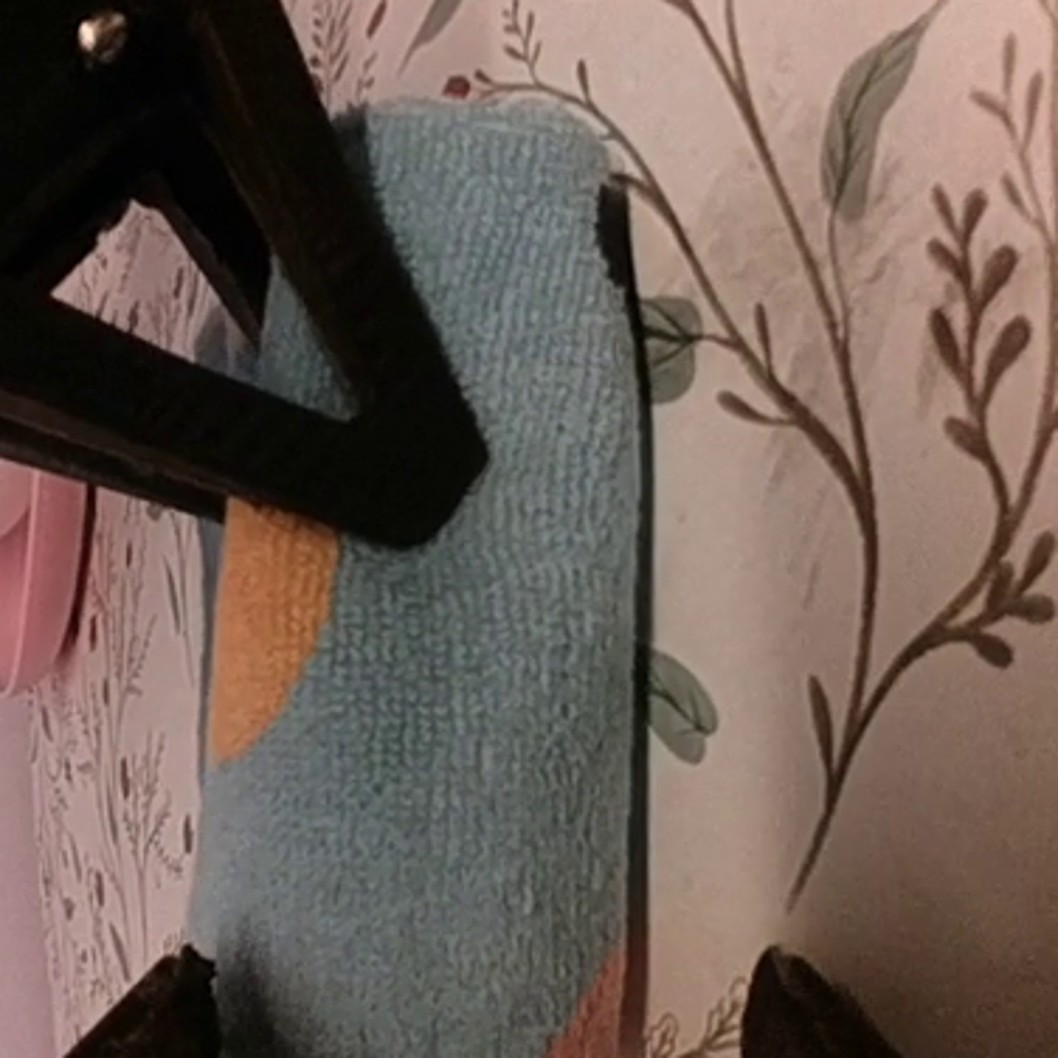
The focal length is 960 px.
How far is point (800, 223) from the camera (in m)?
0.101
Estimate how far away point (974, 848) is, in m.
0.079
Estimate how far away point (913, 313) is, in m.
0.089
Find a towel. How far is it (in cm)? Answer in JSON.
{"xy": [409, 921], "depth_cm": 9.0}
